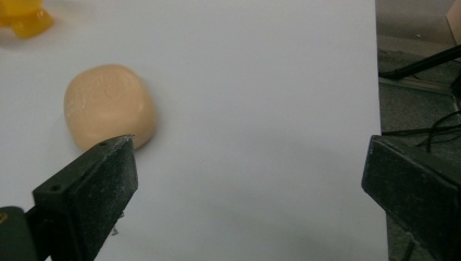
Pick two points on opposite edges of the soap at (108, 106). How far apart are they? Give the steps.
True size ~ 5.8 cm
Opposite edges: (64, 109), (153, 104)
Size in the image = sqrt((153 - 64)**2 + (109 - 104)**2) = 89 px
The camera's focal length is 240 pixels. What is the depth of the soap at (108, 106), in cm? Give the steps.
Depth = focal length * true size / size in the image = 240 * 5.8 / 89 = 15.6 cm
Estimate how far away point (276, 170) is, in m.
0.143
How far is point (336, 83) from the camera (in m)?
0.190
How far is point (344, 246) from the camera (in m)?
0.115
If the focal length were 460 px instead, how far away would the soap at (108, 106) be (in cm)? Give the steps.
Depth = focal length * true size / size in the image = 460 * 5.8 / 89 = 30.0 cm
